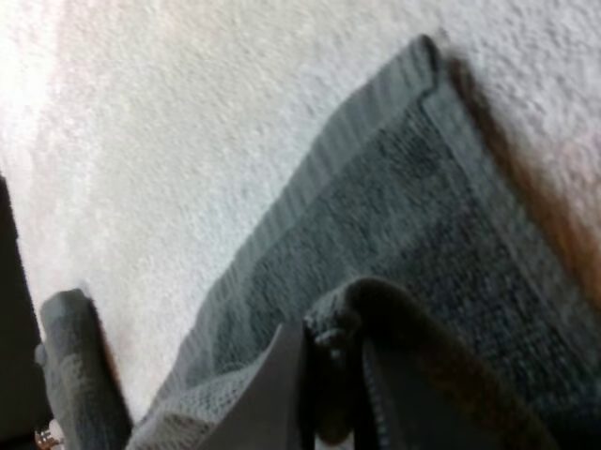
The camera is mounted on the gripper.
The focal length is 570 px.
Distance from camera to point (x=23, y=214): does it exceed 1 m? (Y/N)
N

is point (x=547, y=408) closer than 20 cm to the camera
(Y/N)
Y

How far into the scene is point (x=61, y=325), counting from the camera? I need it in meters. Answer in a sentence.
The depth of point (x=61, y=325) is 0.426 m.

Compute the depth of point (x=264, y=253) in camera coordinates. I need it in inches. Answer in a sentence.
The z-distance from the camera to point (x=264, y=253) is 8.9 in.

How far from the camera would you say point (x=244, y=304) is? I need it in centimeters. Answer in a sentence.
Point (x=244, y=304) has a depth from the camera of 23.4 cm.

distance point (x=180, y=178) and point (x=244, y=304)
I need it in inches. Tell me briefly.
Straight-line distance, point (x=180, y=178) to point (x=244, y=304): 3.0 in.

